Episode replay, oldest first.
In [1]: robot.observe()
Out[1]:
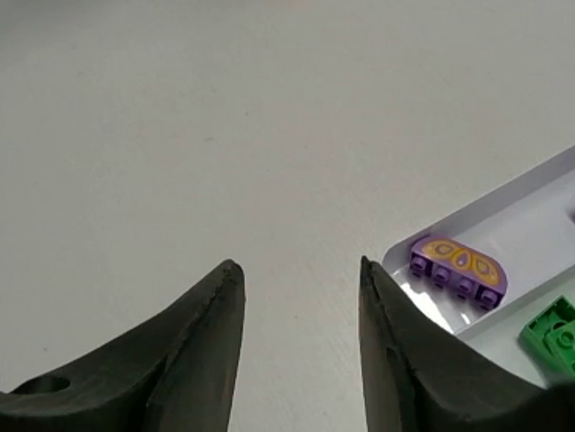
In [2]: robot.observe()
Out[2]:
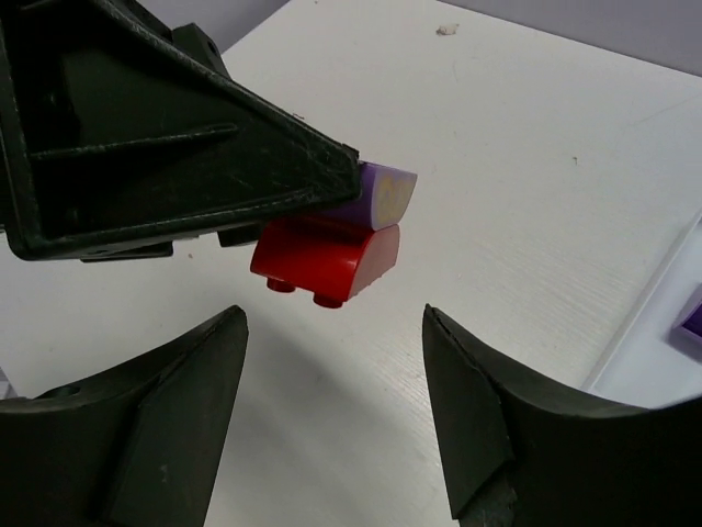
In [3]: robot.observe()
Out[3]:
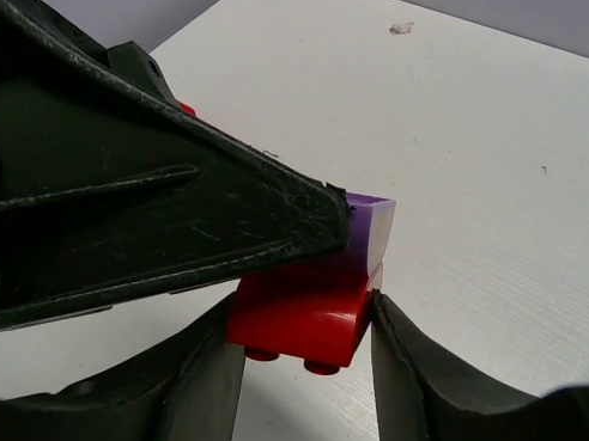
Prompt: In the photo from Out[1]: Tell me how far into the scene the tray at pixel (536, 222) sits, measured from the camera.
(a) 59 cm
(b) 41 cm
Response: b

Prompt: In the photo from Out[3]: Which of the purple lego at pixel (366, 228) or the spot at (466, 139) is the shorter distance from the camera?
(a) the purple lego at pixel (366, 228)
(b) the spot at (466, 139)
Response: a

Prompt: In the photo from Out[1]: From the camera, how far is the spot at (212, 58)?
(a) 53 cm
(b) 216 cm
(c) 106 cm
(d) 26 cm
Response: a

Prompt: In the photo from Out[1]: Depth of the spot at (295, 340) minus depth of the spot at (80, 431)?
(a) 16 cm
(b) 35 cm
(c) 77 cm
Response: b

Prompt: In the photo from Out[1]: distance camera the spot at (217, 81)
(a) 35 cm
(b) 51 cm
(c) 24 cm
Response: b

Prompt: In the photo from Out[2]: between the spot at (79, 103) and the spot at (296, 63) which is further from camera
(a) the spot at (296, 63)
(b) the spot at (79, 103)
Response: a

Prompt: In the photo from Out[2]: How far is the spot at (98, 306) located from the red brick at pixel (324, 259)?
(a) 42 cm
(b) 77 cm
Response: a

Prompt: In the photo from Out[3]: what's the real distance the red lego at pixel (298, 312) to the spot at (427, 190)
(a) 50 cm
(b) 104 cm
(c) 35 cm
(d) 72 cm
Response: c

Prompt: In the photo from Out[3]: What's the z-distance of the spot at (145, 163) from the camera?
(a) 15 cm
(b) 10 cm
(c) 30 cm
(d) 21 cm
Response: b

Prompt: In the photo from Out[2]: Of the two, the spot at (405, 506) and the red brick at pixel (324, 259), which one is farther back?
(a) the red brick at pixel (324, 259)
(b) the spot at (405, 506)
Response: b

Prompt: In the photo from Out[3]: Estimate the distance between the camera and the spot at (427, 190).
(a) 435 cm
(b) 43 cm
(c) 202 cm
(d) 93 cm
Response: b

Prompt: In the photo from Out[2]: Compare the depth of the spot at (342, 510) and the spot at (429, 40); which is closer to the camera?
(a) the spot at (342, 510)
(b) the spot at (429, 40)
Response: a

